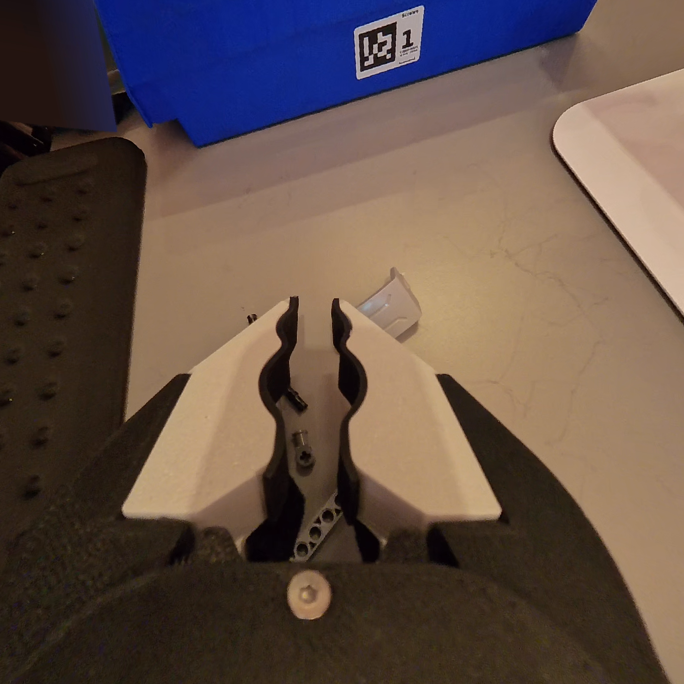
The spot at [74, 291]: how much farther than the spot at [368, 341] (cm)? Leave out the unit.
8.2
How far back from the lens is the spot at [102, 410] (cm)? Leave out the unit.
17.2
For the spot at [402, 486] and the spot at [370, 130], which is farther from the camera?
spot at [370, 130]
The spot at [648, 582] closer than 7 cm to the lens? True or false?
False.
Roughly how far is the spot at [74, 291] from the spot at [370, 130] in the actual scene (cm)? Leave out the unit.
20.2
Need depth of the spot at [559, 440] from the camera. Measure in cm. Leave out the unit.
16.4
